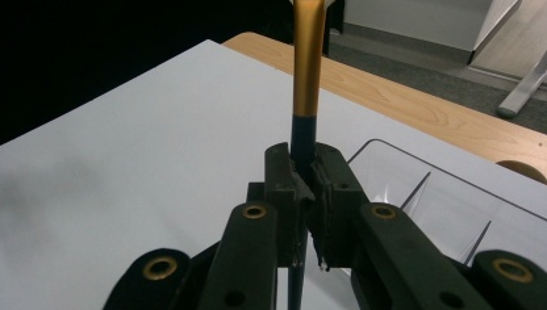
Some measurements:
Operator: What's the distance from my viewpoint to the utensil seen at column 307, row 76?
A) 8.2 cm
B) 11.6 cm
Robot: A
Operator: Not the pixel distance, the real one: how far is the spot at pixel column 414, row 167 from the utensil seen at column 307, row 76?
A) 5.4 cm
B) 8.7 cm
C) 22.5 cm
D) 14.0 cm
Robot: D
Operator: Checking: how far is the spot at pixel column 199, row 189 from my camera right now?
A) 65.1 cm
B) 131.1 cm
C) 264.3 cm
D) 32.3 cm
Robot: D
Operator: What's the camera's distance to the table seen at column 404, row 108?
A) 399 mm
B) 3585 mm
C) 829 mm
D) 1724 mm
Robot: A
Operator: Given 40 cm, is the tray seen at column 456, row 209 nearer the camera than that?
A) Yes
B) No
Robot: A
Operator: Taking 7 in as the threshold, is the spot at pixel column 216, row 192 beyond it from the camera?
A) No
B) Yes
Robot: B
